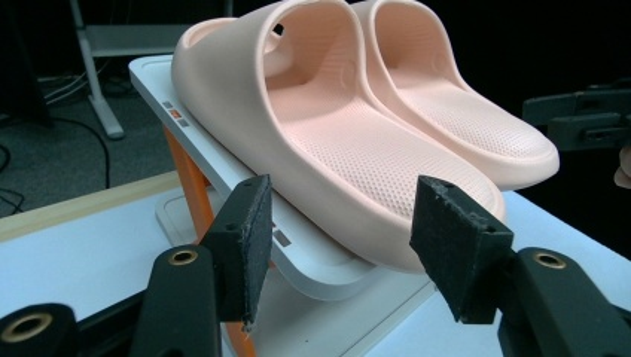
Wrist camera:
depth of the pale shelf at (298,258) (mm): 140
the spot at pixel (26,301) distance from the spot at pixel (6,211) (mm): 1192
